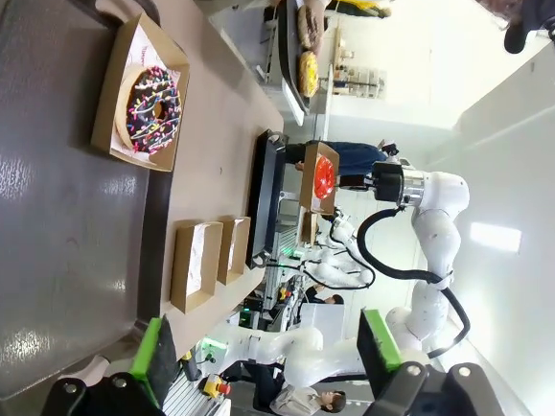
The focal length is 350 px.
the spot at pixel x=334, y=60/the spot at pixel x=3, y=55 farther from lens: The spot at pixel x=334, y=60.
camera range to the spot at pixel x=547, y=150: 2.10 metres.
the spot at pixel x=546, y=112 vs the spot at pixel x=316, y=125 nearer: The spot at pixel x=546, y=112.
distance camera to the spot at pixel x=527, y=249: 2.33 metres.
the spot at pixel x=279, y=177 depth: 1.16 metres.
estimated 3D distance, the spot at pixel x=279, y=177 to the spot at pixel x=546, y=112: 2.43 metres.
